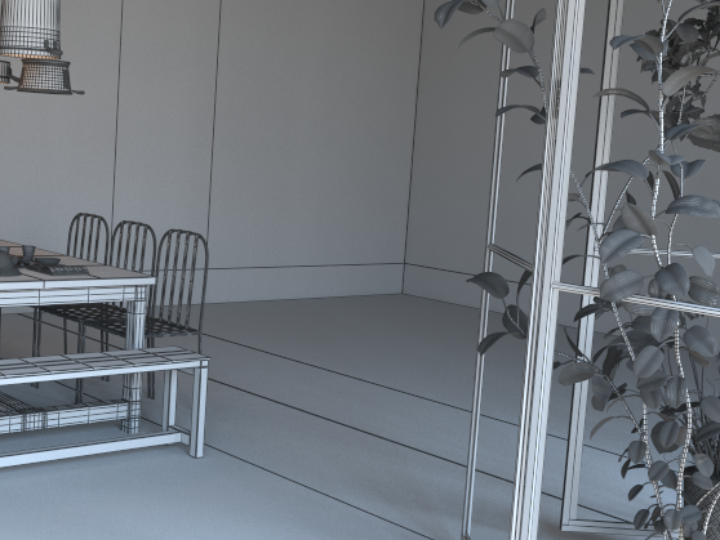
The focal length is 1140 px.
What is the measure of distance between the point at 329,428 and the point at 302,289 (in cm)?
495

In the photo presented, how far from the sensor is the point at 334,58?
10861mm

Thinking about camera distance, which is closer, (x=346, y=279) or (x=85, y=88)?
(x=85, y=88)

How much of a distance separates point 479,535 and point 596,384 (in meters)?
1.15

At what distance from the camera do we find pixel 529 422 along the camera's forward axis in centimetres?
341

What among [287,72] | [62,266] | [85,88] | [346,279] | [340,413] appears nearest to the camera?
[62,266]

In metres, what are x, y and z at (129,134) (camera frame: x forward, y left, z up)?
(9.40, 1.92, 1.13)

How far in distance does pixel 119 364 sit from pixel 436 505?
58.8 inches

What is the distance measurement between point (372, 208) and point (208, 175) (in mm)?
2053

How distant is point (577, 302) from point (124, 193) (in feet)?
13.4

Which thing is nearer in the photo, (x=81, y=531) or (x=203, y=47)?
(x=81, y=531)

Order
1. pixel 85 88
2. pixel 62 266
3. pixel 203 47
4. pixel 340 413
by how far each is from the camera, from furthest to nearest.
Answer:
pixel 203 47
pixel 85 88
pixel 340 413
pixel 62 266

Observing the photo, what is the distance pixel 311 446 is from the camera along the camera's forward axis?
566cm

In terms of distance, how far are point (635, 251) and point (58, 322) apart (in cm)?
538

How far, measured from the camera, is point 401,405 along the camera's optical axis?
674cm

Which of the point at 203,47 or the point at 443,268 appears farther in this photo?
the point at 443,268

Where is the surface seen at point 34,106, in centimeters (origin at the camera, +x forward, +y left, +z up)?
(877, 255, 128)

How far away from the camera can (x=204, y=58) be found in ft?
32.2

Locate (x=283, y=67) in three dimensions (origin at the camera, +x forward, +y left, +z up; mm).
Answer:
(10439, 703, 1853)

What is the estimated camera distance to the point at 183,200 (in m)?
9.86

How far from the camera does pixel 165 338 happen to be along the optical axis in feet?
27.2

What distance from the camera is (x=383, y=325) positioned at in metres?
9.68

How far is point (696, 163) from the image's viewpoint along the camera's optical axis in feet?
10.2
